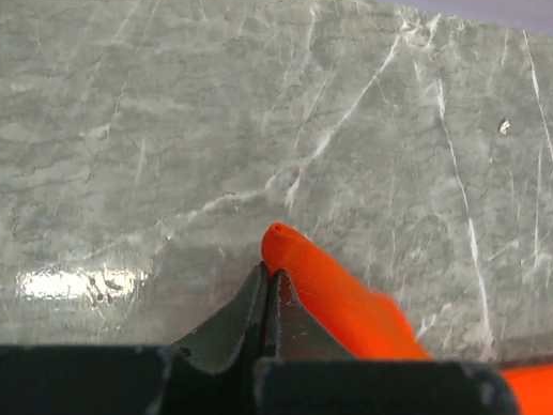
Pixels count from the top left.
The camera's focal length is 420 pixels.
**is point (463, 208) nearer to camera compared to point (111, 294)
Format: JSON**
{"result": false}

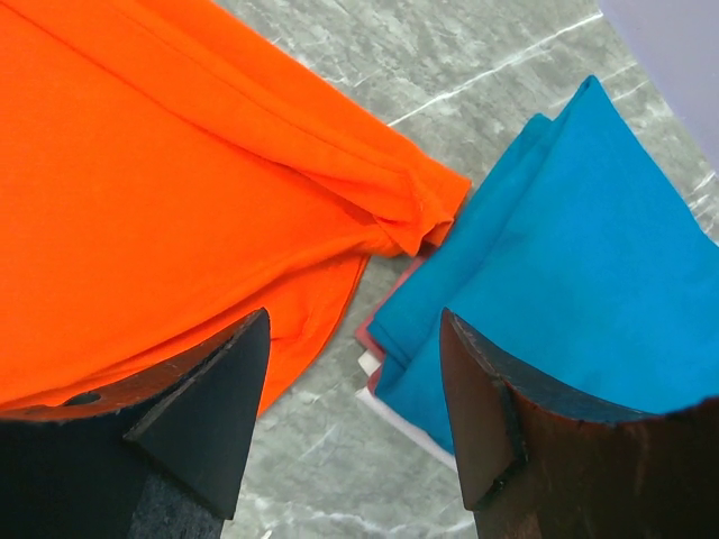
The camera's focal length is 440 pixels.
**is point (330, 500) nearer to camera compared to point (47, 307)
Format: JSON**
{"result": false}

